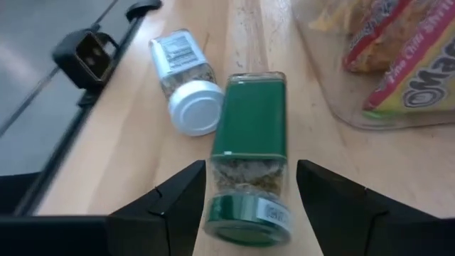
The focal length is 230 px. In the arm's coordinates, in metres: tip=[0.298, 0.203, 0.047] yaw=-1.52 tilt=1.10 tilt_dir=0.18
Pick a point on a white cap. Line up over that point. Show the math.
White cap: at (195, 109)
Where the gripper would land: (252, 173)
Error right in the picture ≈ -0.040 m
Error up in the picture ≈ 0.065 m
Picture right, in the arm's axes = (cos(yaw), sin(yaw)) = (cos(-1.52), sin(-1.52)) = (0.051, -0.999)
Picture up, in the arm's axes = (-sin(yaw), cos(yaw)) = (0.999, 0.051)
Move = error right × picture right + error up × picture up = -0.040 × (0.051, -0.999) + 0.065 × (0.999, 0.051) = (0.063, 0.043) m
Target = tip + move = (0.298, 0.203) + (0.063, 0.043) = (0.361, 0.246) m
Distance to move = √(0.063² + 0.043²) = 0.076 m
Lined up before the move (within 0.02 m)? 0.076 ≥ 0.02, so no
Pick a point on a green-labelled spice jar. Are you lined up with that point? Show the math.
Green-labelled spice jar: at (250, 135)
Where the gripper would land: (252, 173)
Error right in the picture ≈ 0.001 m
Error up in the picture ≈ 0.021 m
Picture right, in the arm's axes = (cos(yaw), sin(yaw)) = (cos(-1.52), sin(-1.52)) = (0.051, -0.999)
Picture up, in the arm's axes = (-sin(yaw), cos(yaw)) = (0.999, 0.051)
Move = error right × picture right + error up × picture up = 0.001 × (0.051, -0.999) + 0.021 × (0.999, 0.051) = (0.021, 0.000) m
Target = tip + move = (0.298, 0.203) + (0.021, 0.000) = (0.319, 0.203) m
Distance to move = √(0.021² + 0.000²) = 0.021 m
Lined up (within 0.02 m)? 0.021 ≥ 0.02, so no
